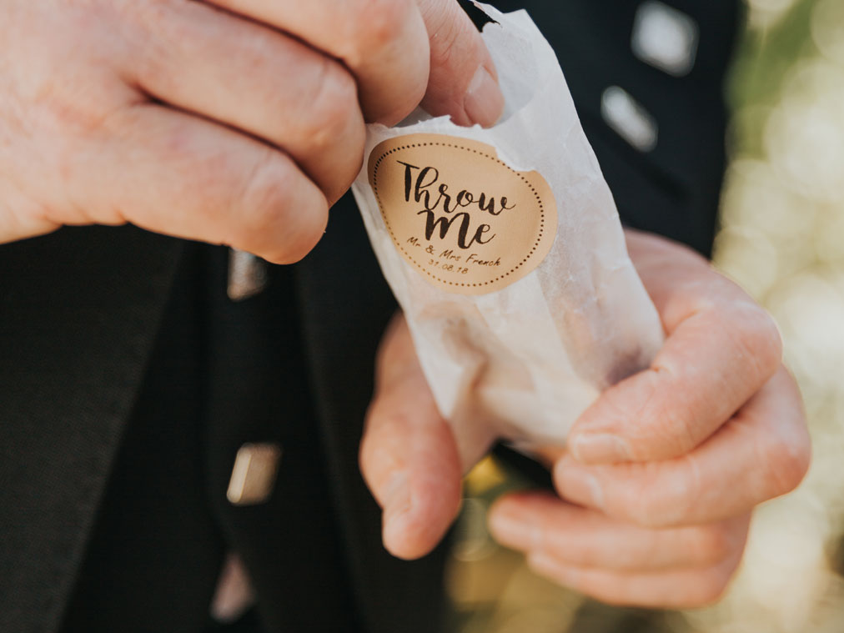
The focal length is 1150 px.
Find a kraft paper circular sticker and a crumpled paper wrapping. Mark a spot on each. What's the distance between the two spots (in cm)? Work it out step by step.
Kraft paper circular sticker: pixel (462, 210), depth ≈ 22.5 cm
Crumpled paper wrapping: pixel (546, 306), depth ≈ 24.2 cm
Gap across the image ≈ 2.6 cm
Depth gap = 24.2 − 22.5 = 1.7 cm
Distance = √(gap across the image² + depth gap²) = √(2.6² + 1.7²) = 3.1 cm
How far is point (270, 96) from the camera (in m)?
0.187
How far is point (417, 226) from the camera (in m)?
0.230
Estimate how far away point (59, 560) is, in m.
0.277
